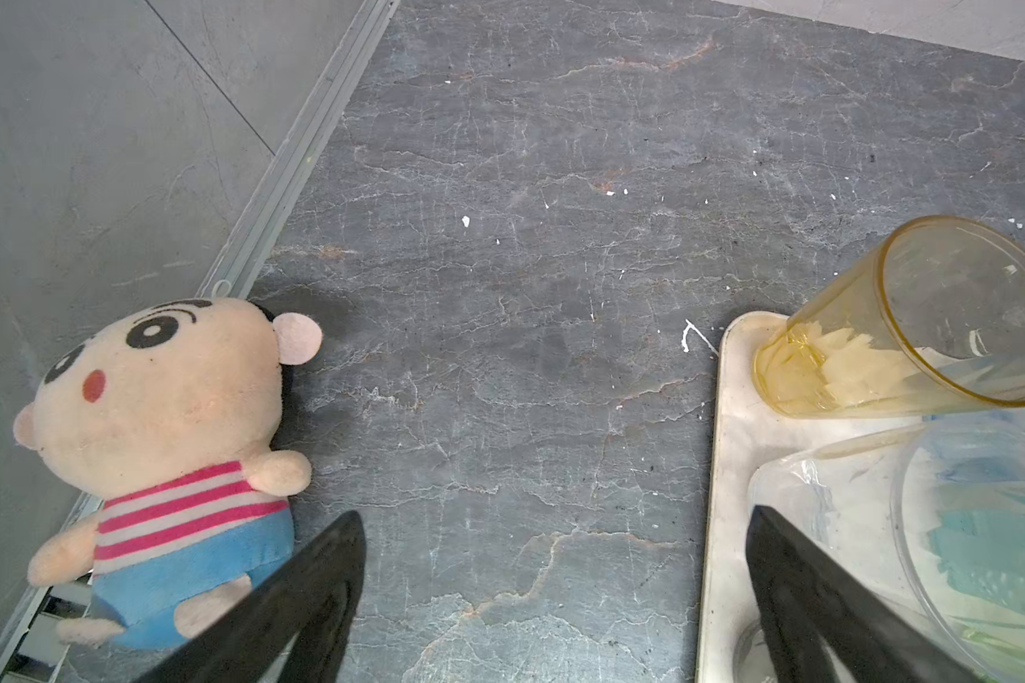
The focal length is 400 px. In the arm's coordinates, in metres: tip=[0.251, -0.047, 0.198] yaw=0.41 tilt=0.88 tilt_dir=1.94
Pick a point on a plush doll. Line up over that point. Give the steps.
Plush doll: pixel (152, 416)
Where the gripper would land: (544, 512)
Error right in the picture ≈ -0.197 m
Error up in the picture ≈ 0.043 m
Picture right, in the arm's axes = (cos(yaw), sin(yaw)) = (cos(0.41), sin(0.41)) = (0.917, 0.399)
Picture up, in the arm's axes = (-sin(yaw), cos(yaw)) = (-0.399, 0.917)
Move = error right · picture right + error up · picture up = -0.197 · (0.917, 0.399) + 0.043 · (-0.399, 0.917) = (-0.198, -0.039) m
Goal = tip + move = (0.251, -0.047) + (-0.198, -0.039) = (0.053, -0.086) m
Length of the move = √((-0.198)² + (-0.039)²) = 0.202 m
Lined up already (within 0.02 m)? 0.202 ≥ 0.02, so no
